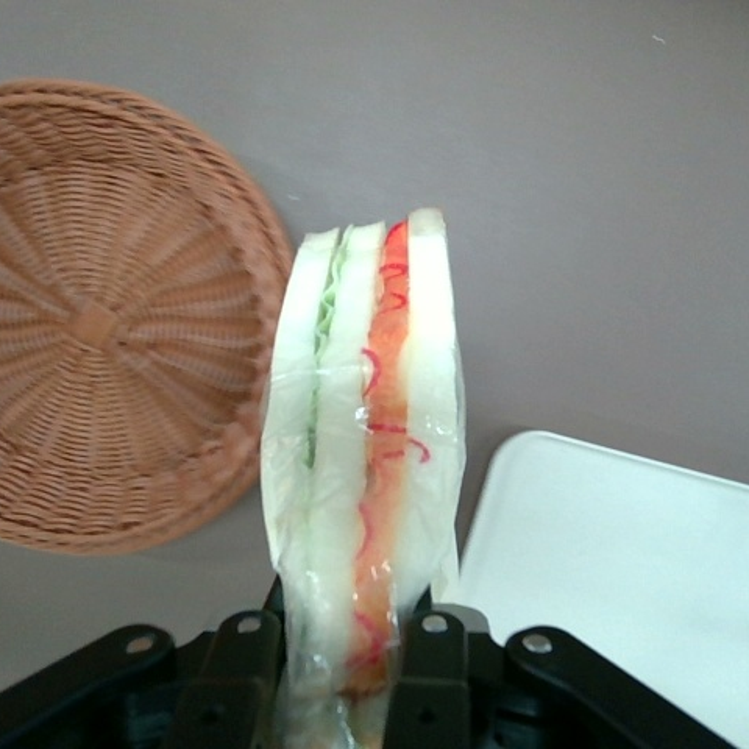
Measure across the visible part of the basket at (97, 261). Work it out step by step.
True size ≈ 28.8 cm
Edge pixels: (95, 86), (95, 553)
Size in the image = 553 - 86 = 467 px
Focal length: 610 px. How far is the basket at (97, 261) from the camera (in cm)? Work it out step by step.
Depth = focal length · true size / size in the image = 610 · 28.8 / 467 = 37.6 cm
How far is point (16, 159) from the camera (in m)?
0.386
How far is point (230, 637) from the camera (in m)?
0.113
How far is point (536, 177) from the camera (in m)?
0.420
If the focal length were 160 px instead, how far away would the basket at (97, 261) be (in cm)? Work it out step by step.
Depth = focal length · true size / size in the image = 160 · 28.8 / 467 = 9.9 cm
